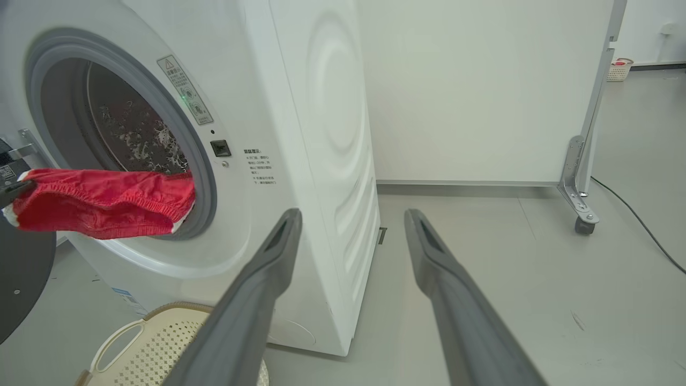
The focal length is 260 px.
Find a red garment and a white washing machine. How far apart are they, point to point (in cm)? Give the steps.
Red garment: pixel (105, 204), depth ≈ 32.7 cm
White washing machine: pixel (148, 79), depth ≈ 31.8 cm
Offset across the image ≈ 16.5 cm
Depth offset = 32.7 - 31.8 = 0.9 cm
Straight-line distance = √(offset across the image² + depth offset²) = √(16.5² + 0.9²) = 16.5 cm
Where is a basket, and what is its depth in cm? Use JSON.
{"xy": [141, 365], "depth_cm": 55.3}
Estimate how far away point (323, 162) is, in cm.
41.4
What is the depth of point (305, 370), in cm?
57.9
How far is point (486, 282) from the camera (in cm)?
68.5
